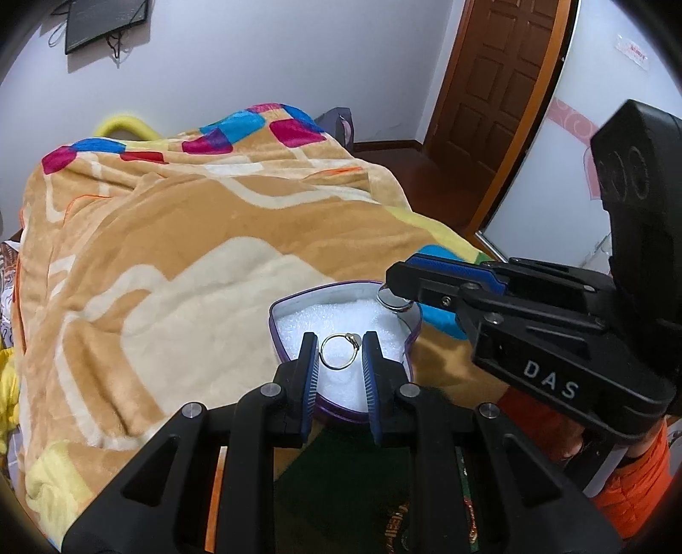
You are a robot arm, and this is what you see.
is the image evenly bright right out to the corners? No, the corners are darkened, with a black vignette around the frame edge.
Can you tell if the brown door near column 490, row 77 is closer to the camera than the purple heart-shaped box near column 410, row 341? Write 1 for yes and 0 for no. 0
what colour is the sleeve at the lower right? Bright orange-red
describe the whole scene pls A black gripper holds a ring between its jaws above an open, white-lined box, and a second gripper marked DAS comes in from the right, also with a ring at its tip. Behind them is a patterned tan blanket with colourful patches. A pale wall and a brown door are in the background.
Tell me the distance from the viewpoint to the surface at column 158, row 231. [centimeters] 19.9 centimeters
